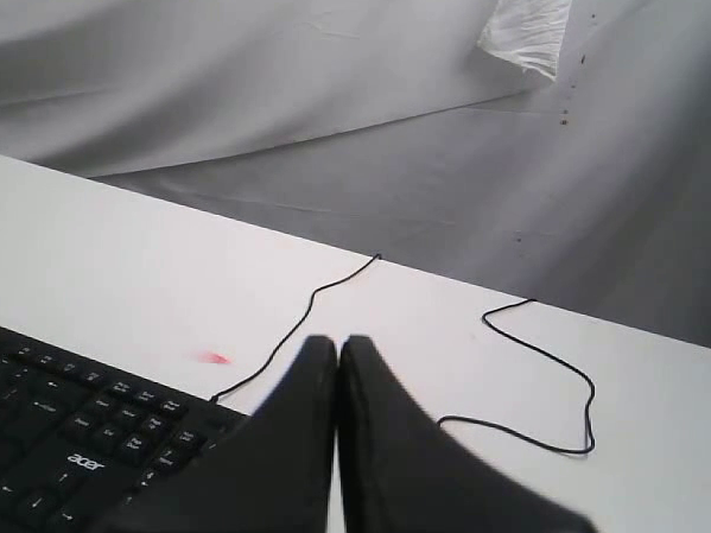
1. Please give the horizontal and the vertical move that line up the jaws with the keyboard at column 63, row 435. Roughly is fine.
Correction is 16 cm left and 15 cm down.
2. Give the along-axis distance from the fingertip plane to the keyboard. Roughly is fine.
Around 19 cm forward.
